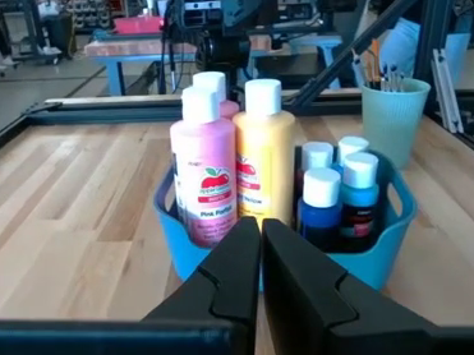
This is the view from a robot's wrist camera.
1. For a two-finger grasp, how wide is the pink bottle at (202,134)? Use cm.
approximately 4.7 centimeters
